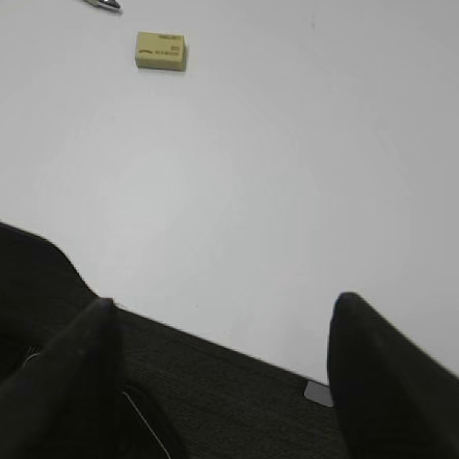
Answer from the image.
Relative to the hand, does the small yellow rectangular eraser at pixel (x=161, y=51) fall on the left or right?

left

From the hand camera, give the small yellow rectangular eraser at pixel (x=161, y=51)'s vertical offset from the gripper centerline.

3.9 cm up

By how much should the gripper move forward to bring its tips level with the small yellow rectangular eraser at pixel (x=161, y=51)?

roughly 26.0 cm

